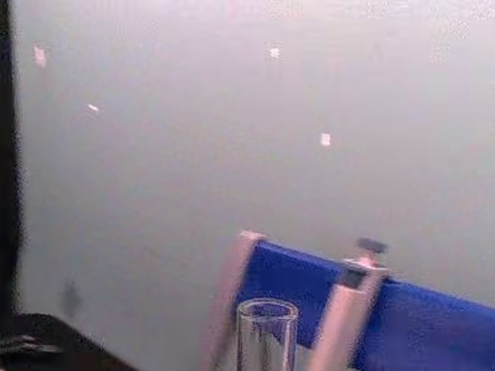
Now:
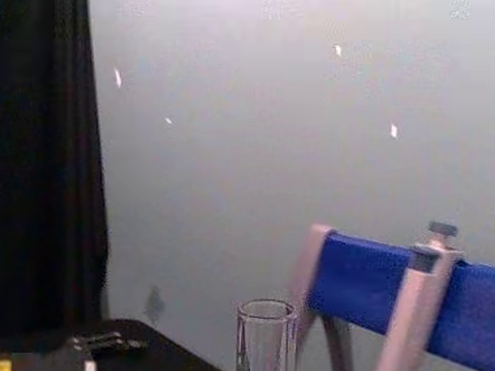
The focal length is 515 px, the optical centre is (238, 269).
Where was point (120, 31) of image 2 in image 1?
[45, 7]
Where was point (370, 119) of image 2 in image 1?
[304, 125]
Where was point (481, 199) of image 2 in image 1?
[408, 215]
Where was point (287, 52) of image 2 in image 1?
[222, 48]
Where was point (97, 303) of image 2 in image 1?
[6, 294]
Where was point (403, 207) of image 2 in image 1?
[332, 217]
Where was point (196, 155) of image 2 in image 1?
[122, 147]
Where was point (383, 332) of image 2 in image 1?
[308, 346]
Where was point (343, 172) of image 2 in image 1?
[274, 177]
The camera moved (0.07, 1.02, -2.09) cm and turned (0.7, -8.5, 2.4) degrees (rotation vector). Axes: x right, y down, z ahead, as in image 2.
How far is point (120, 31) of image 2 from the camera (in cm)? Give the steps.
Same point in image 1: (45, 7)
Lens distortion: small
Without the rotation = (45, 7) rotated by (-0.7, 8.5, -2.4) degrees = (119, 32)
Shift in x = 119 − 120 = -1 px, too small to triangulate
Depth by eye ≈ 91.7 cm
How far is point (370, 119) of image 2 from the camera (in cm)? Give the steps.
Same point in image 1: (304, 125)
Lens distortion: small
Without the rotation = (304, 125) rotated by (-0.7, 8.5, -2.4) degrees = (377, 123)
Shift in x = 377 − 370 = 7 px, too small to triangulate
Depth by eye ≈ 52.8 cm
